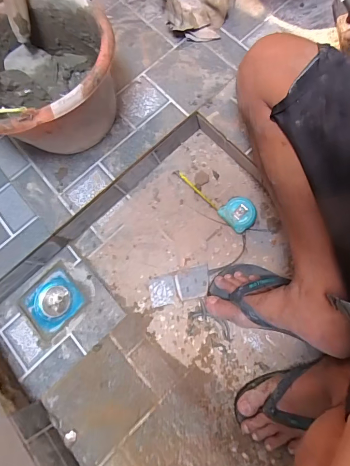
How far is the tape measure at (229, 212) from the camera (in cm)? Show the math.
Opposite edges: (177, 171), (242, 234)
Physical span ≈ 18.9 cm
Span in the image = sqrt((242 - 177)^2 + (234 - 171)^2) = 91 px
Focal length ≈ 340 px
Depth = focal length * physical span / span in the image = 340 * 18.9 / 91 = 70.6 cm
